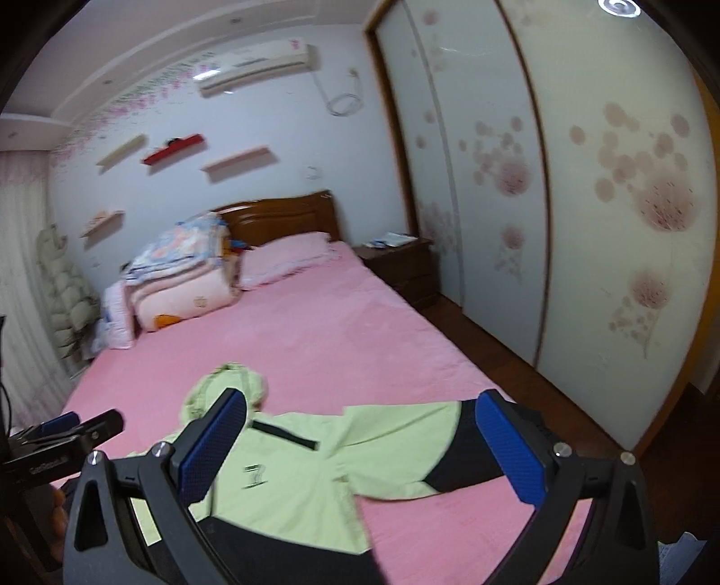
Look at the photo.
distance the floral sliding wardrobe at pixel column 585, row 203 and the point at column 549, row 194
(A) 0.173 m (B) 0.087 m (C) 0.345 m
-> (A)
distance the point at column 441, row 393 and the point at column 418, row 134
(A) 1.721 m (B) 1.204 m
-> (A)
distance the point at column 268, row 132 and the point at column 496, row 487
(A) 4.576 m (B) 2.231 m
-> (B)
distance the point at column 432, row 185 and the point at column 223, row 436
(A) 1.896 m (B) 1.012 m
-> (A)
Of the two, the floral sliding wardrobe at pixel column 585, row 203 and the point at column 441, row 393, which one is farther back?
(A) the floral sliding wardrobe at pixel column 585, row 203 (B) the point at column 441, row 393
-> (A)
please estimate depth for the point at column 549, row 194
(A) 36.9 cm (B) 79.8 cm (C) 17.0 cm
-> (B)
